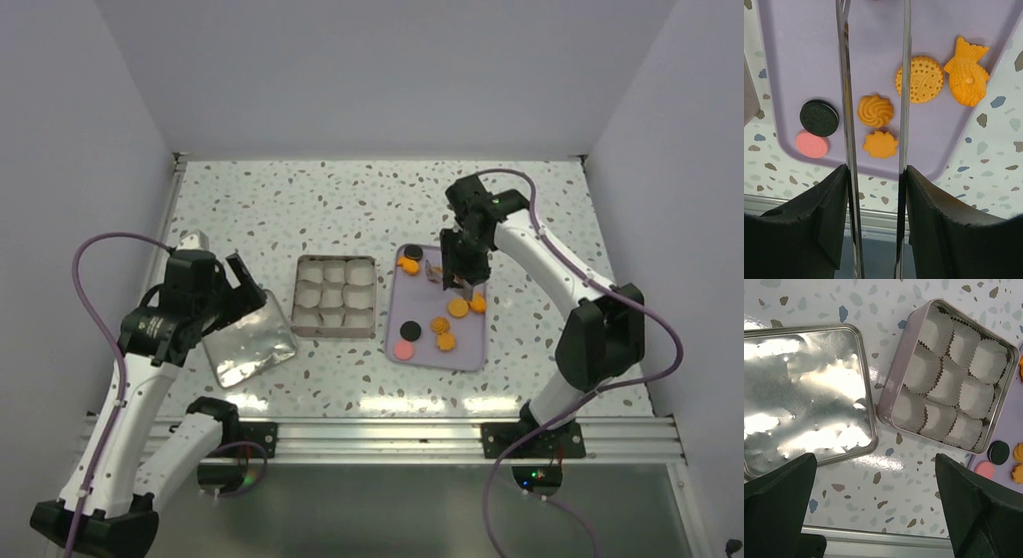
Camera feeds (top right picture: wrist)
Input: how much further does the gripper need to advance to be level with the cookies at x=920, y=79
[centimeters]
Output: 10.8
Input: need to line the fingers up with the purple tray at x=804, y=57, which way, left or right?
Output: left
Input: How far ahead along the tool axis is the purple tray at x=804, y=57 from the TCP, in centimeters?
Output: 13.5
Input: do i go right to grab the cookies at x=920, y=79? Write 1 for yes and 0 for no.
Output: 1
